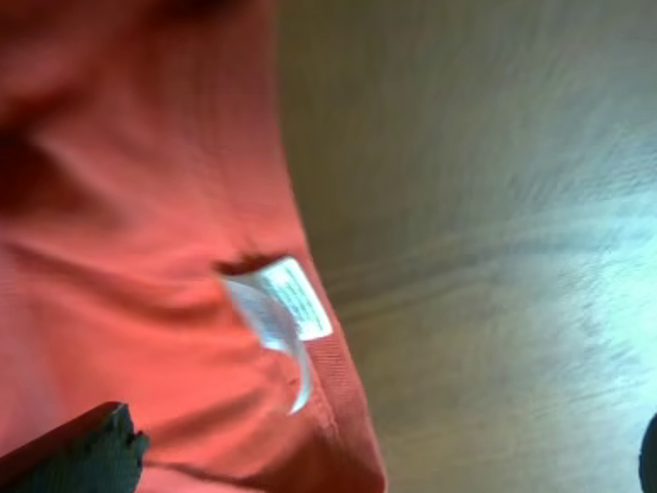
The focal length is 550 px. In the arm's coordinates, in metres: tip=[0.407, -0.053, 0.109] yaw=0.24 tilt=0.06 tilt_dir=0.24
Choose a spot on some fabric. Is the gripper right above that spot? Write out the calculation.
Fabric: pixel (68, 168)
Going straight down, the gripper lands at: (373, 195)
Offset right in the image ≈ -0.104 m
Offset up in the image ≈ 0.014 m
Image right, in the arm's axes = (cos(yaw), sin(yaw)) = (cos(0.24), sin(0.24)) = (0.971, 0.238)
Image up, in the arm's axes = (-sin(yaw), cos(yaw)) = (-0.238, 0.971)
Move = offset right × image right + offset up × image up = -0.104 × (0.971, 0.238) + 0.014 × (-0.238, 0.971) = (-0.104, -0.011) m
Target = tip + move = (0.407, -0.053) + (-0.104, -0.011) = (0.303, -0.064) m
Distance to move = √((-0.104)² + (-0.011)²) = 0.105 m
Lined up (within 0.02 m)? 0.105 ≥ 0.02, so no
